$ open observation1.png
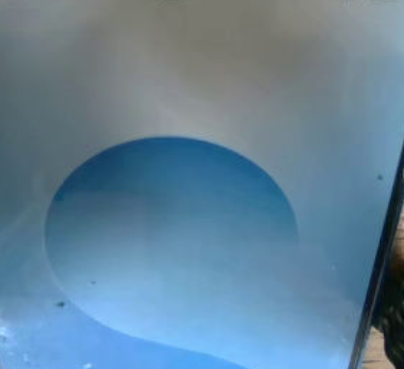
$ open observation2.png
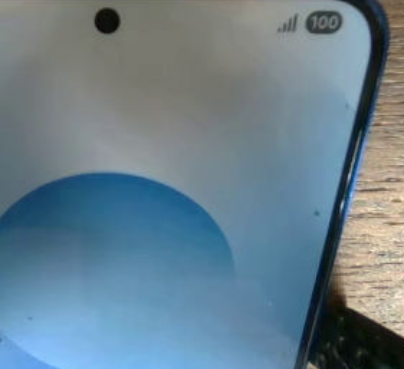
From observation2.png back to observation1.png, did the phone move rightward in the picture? yes
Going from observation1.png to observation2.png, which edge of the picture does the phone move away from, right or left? right
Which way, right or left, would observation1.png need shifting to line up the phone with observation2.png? left
